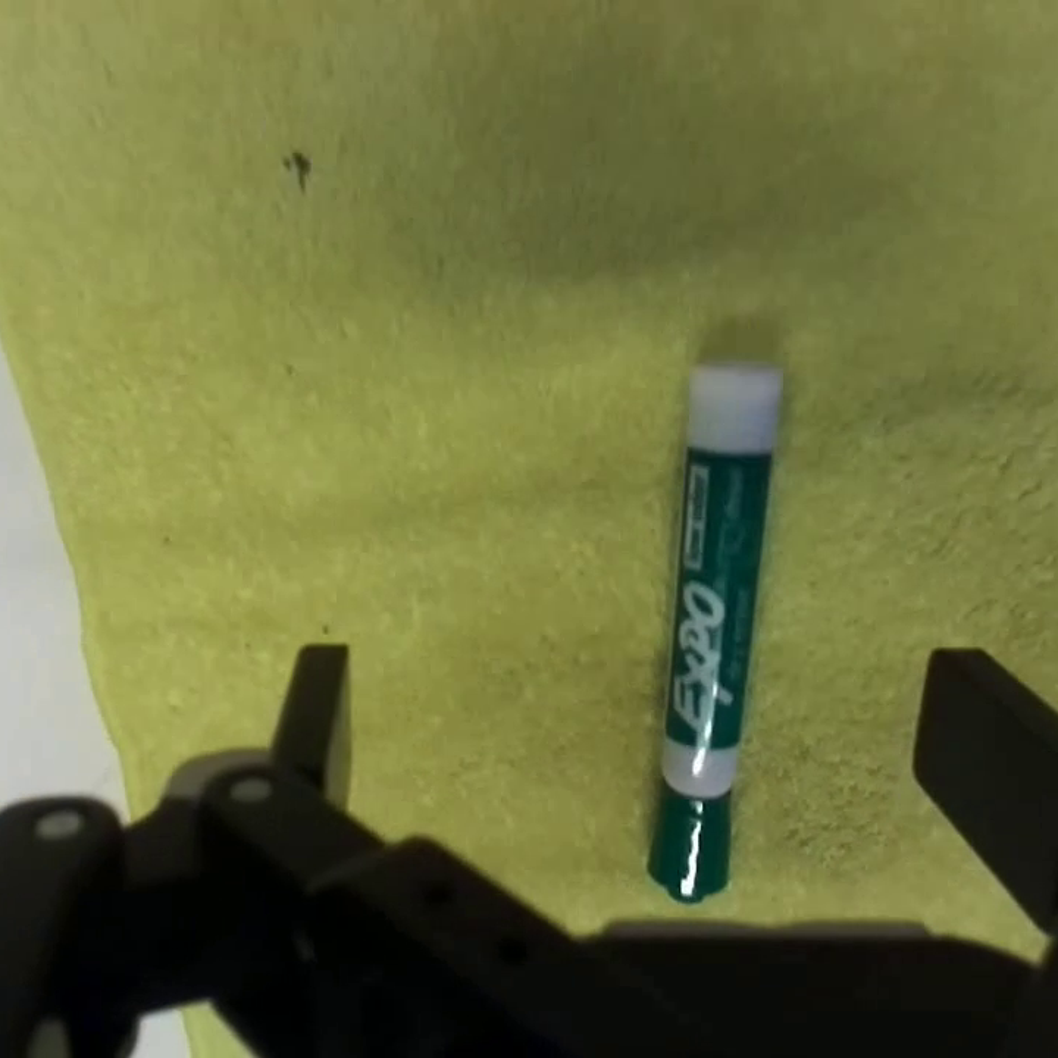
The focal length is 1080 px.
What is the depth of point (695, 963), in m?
0.09
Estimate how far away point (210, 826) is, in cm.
11.0
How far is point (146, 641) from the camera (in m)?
0.27
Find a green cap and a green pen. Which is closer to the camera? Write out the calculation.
Green cap: pixel (688, 864), depth ≈ 25.5 cm
Green pen: pixel (733, 387), depth ≈ 22.5 cm
Depths: 22.5 < 25.5
Answer: green pen
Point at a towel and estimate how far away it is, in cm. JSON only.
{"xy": [381, 232], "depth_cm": 23.1}
